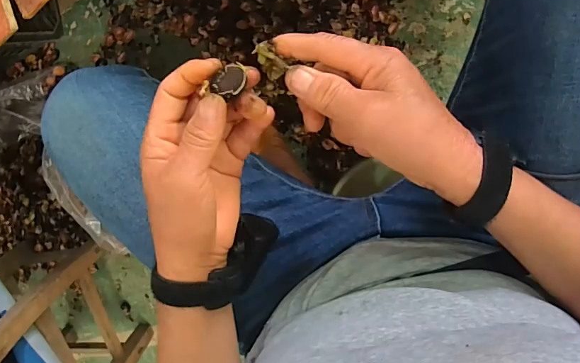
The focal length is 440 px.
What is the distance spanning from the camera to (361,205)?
0.418 m

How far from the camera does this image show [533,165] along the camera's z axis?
30.3 cm

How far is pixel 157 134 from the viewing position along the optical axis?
0.274 meters

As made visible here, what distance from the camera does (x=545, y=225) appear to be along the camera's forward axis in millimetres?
245

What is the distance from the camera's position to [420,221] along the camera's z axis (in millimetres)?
360

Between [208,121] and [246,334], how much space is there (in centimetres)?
24.9

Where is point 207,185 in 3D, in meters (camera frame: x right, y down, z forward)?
(-0.051, 0.002, 0.268)

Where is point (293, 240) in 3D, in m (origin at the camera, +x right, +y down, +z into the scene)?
(0.003, 0.056, 0.407)

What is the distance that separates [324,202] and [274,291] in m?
0.102

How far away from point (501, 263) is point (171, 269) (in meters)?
0.246

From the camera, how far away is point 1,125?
735mm

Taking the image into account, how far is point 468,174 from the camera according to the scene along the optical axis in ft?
0.789

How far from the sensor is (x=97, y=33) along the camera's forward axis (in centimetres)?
76.8

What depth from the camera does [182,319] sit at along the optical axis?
0.999ft

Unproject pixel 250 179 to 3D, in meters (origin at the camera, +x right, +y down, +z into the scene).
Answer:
(-0.039, -0.002, 0.430)
